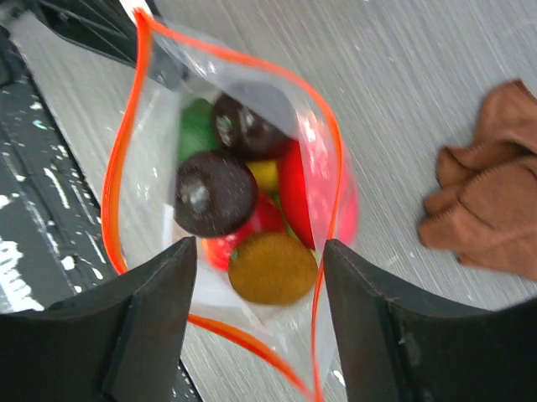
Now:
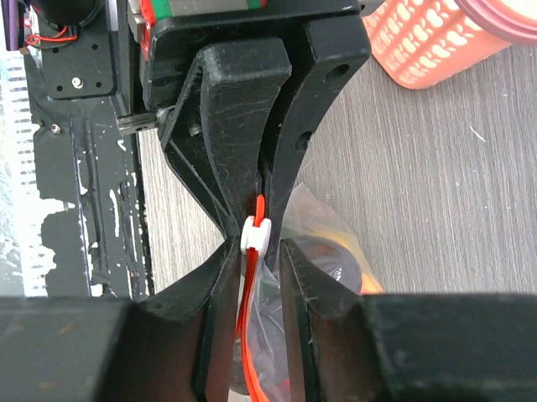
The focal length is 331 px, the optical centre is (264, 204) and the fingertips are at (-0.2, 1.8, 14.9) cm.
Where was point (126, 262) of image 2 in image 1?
[84, 228]
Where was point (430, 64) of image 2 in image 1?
out of view
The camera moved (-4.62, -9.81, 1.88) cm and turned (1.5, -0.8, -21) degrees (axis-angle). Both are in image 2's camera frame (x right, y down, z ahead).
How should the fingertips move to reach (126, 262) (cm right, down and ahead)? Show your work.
In image 1: (84, 228)
Lens distortion: small
With the camera's turn undone = (84, 228) rotated by (-1.5, 0.8, 21) degrees = (92, 171)
Shift in y = 171 - 262 = -91 px
Pixels from centre = 171 - 204 = -33 px
Depth = (focal length * move down - pixels from centre * move ahead) / shift = (331 * (-9.81) - (-33) * 1.88) / (-91) = (-3247.11 - (-62.04)) / (-91) = -3185.07 / (-91) = 35.0 cm
Right of the camera = (x - centre x) * depth / focal length = (126 - 264) * 35.0 / 331 = -14.6 cm
Down from the camera = (y - centre y) * depth / focal length = (262 - 204) * 35.0 / 331 = 6.1 cm
Offset = (right, down, depth) - fingertips = (-14.6, 6.1, 35.0) - (-0.2, 1.8, 14.9) = (-14.4, 4.3, 20.1) cm
Between the fingers? no
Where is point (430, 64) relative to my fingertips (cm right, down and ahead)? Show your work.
In image 1: out of view, so can't triangulate
Depth by eye ≈ 29.2 cm
Right of the camera ≈ 14.9 cm
Down from the camera ≈ -12.5 cm
Offset = (right, down, depth) - fingertips = (14.9, -12.5, 29.2) - (-0.2, 1.8, 14.9) = (15.1, -14.3, 14.3) cm
Between the fingers? no
